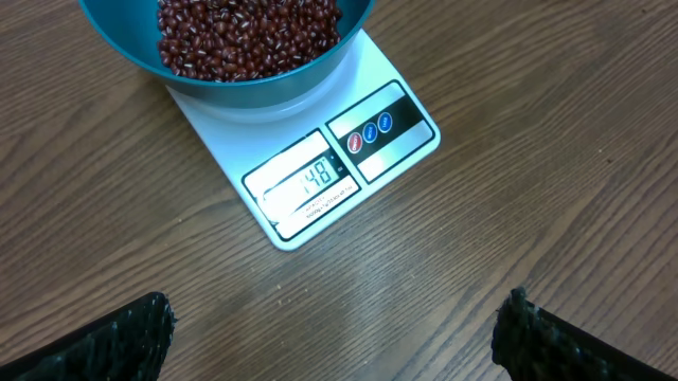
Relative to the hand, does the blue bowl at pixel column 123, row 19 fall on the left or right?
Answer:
left
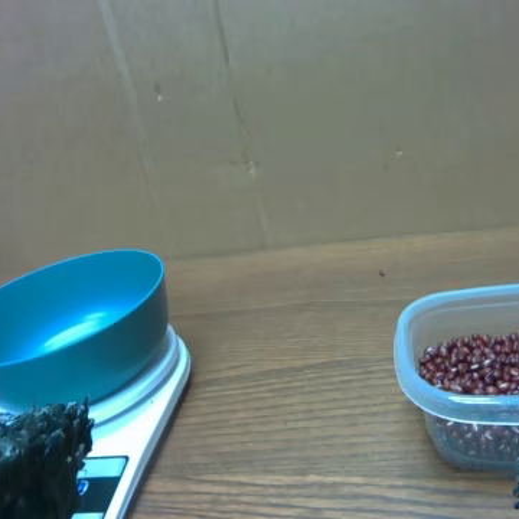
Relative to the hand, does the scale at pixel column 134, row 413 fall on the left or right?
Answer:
left
